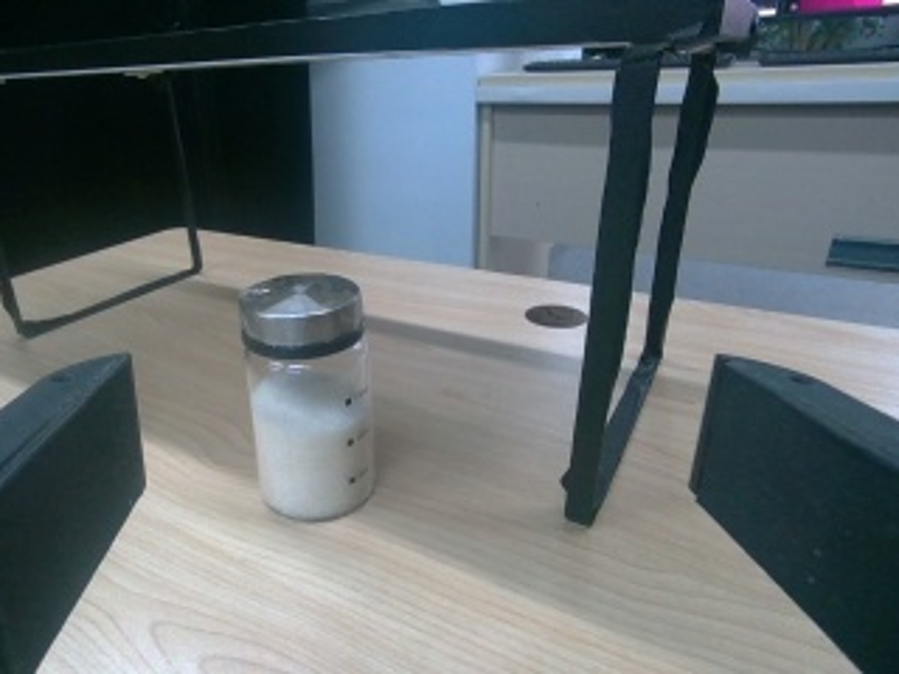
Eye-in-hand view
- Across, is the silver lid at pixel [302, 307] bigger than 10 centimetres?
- No
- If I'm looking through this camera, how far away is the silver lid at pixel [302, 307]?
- 30.9 centimetres
